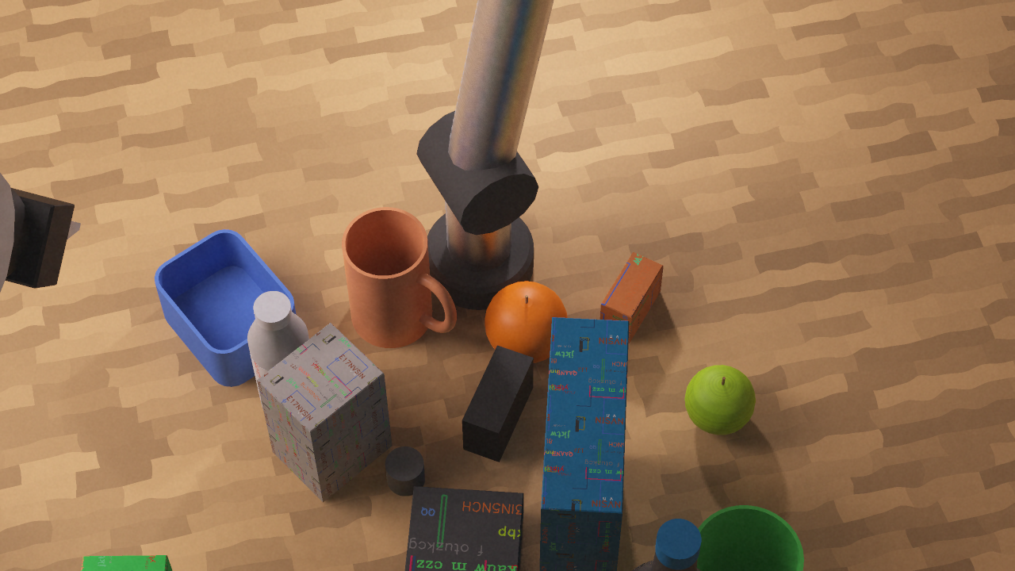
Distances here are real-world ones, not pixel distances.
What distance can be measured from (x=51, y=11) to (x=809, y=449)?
857mm

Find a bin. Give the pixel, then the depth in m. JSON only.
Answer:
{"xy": [216, 301], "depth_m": 1.812}

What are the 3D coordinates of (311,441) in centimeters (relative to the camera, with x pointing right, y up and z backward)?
(-15.6, -12.4, -161.6)

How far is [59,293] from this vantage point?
1.821m

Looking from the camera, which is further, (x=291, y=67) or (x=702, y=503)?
(x=291, y=67)

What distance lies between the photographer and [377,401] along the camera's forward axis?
1656 millimetres

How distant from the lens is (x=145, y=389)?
1.768 meters

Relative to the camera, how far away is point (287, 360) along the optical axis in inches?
64.45

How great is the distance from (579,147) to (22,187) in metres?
0.519

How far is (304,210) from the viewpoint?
6.128 feet

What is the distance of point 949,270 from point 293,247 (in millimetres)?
594

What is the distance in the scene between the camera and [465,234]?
1743mm

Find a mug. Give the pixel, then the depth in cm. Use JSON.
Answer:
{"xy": [397, 296], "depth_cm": 171.8}

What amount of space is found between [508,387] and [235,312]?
26.9 cm

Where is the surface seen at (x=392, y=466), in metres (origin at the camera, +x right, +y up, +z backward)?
(-0.096, -0.151, -1.695)

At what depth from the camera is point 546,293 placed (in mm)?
1746

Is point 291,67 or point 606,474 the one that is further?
point 291,67

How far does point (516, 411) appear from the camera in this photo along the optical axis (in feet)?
5.671

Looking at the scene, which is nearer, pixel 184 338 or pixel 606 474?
pixel 606 474
